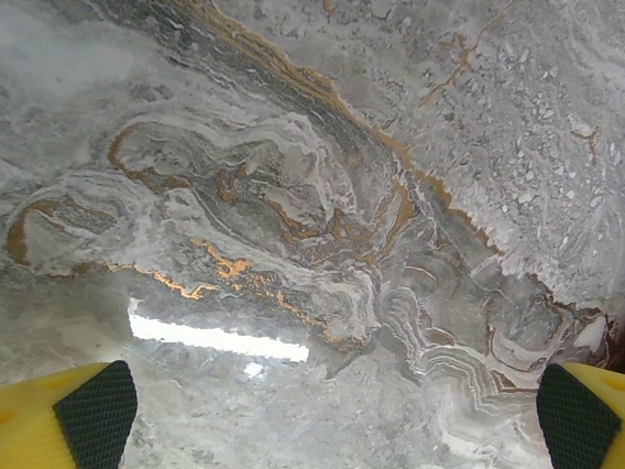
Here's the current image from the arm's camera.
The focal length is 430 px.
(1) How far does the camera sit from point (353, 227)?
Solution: 11.8 cm
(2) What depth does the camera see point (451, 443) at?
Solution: 17.9 cm
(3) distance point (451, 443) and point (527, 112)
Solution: 13.5 cm
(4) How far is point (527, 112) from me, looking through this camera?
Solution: 12.7 cm
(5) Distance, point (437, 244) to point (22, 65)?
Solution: 11.1 cm
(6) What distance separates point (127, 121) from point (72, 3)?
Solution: 2.2 cm
